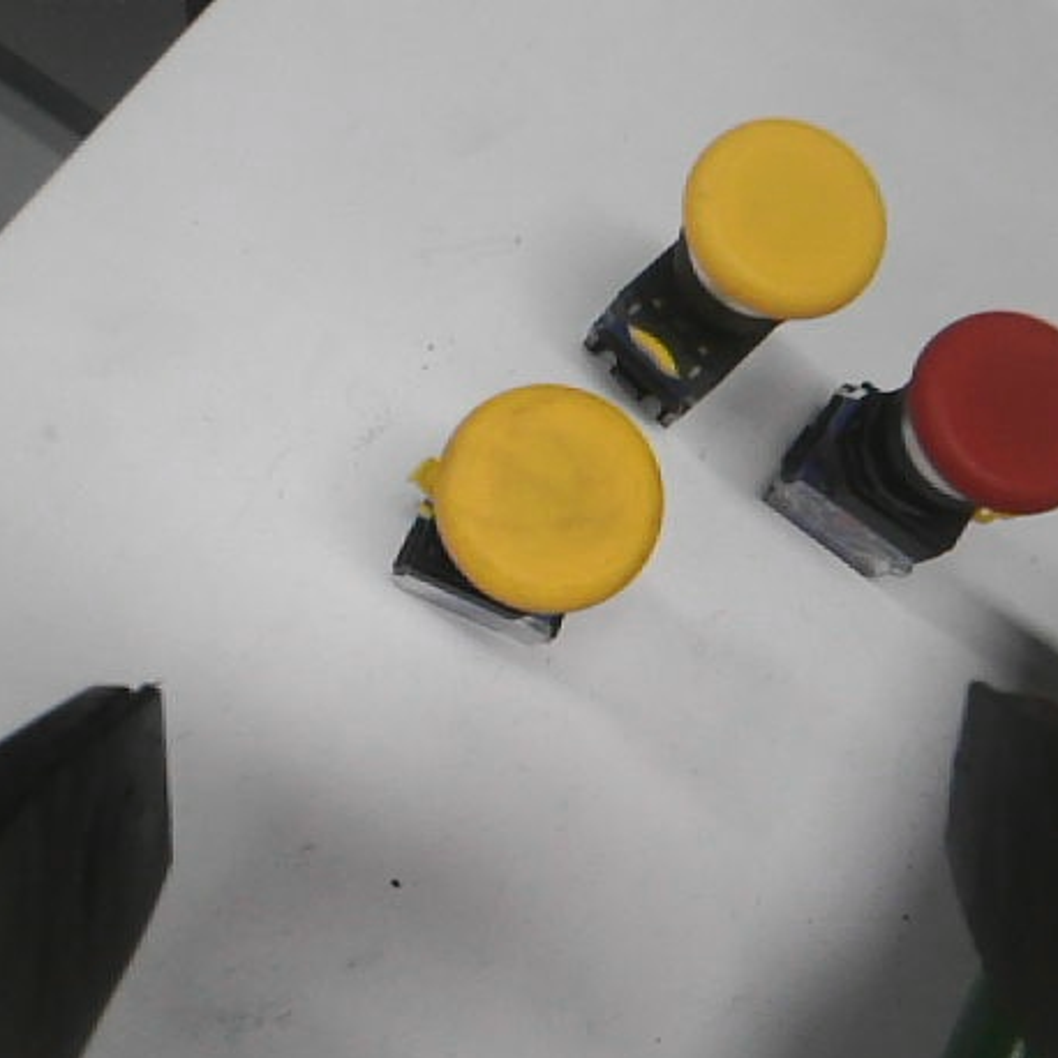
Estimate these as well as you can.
Taking x as the pixel column, increasing rightward, which object would argmin over x return: the red button at pixel (1008, 398) or the yellow button at pixel (781, 209)? Answer: The yellow button.
If this photo were rotated 90 degrees clockwise, would the red button at pixel (1008, 398) end up nearer the bottom or top? Answer: Bottom.
